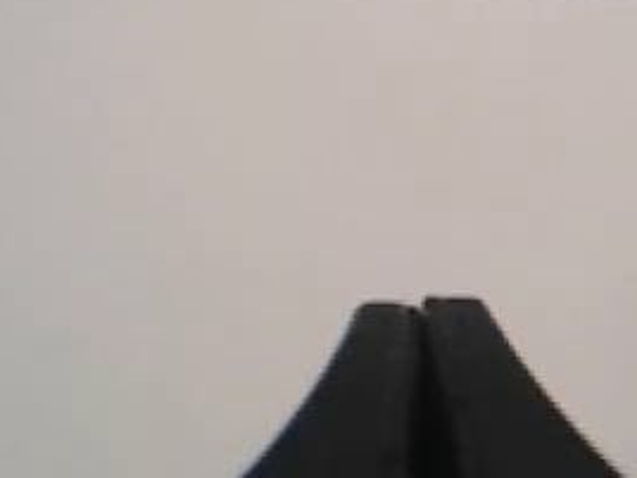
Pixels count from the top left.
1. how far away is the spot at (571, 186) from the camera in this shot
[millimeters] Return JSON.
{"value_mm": 501}
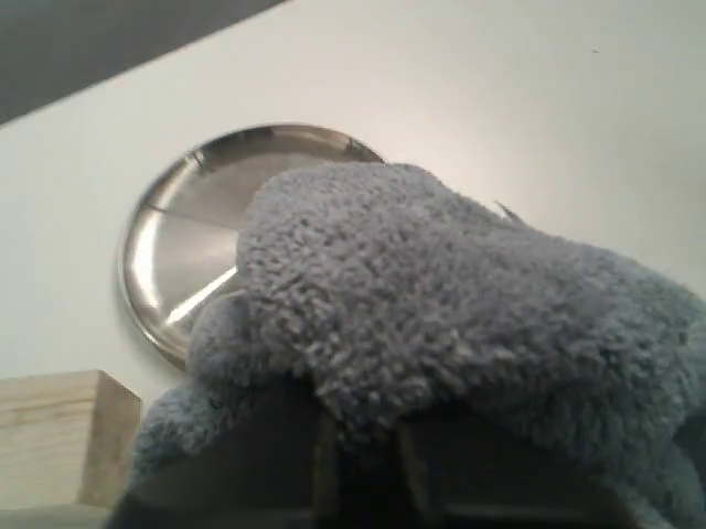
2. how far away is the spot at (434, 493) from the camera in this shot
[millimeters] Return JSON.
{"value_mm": 60}
